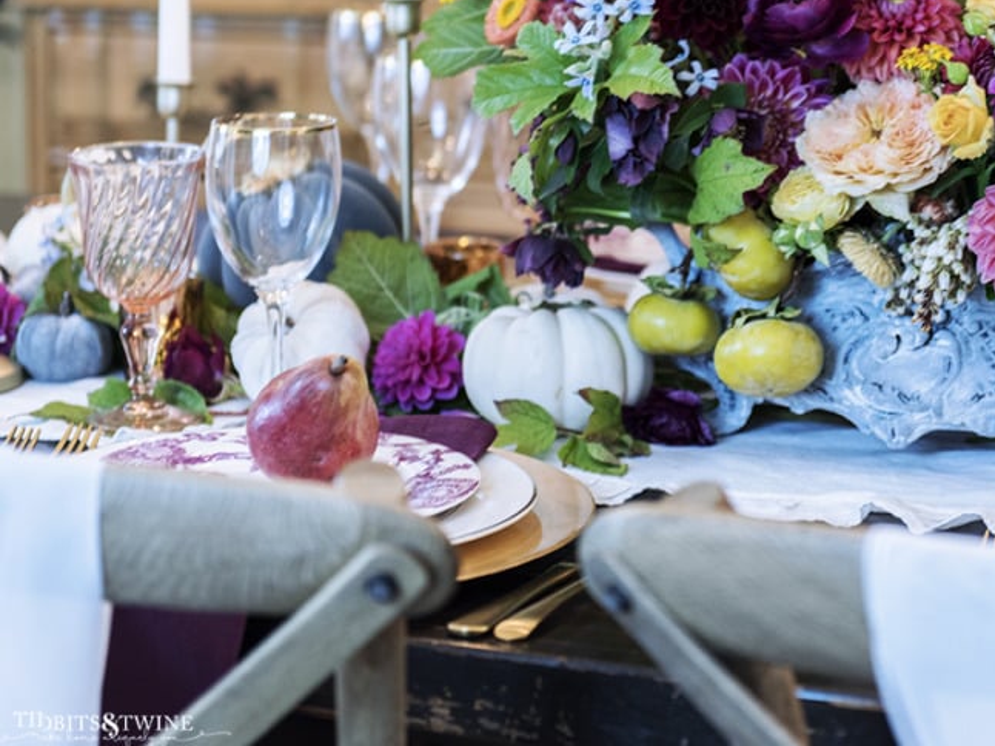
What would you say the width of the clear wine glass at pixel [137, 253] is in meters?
0.07 m
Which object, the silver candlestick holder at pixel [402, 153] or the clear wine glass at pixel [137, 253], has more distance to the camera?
the silver candlestick holder
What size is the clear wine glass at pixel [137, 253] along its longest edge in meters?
0.18 m
